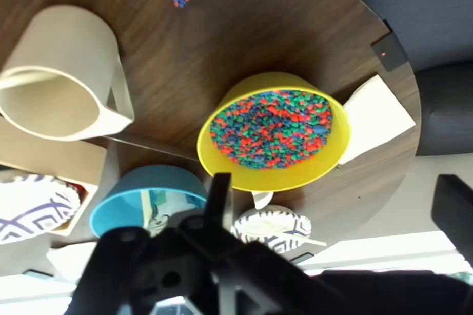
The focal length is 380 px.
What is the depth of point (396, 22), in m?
1.108
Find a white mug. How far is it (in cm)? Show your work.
Position in the image: (56, 107)
Edges: (40, 11), (71, 140)
Size in the image = √((71 − 40)² + (140 − 11)²) = 133 px
True size ≈ 11.9 cm
Distance = focal length × true size ÷ size in the image = 380 × 11.9 ÷ 133 = 34.0 cm
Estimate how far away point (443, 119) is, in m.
1.220
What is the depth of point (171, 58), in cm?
40.1
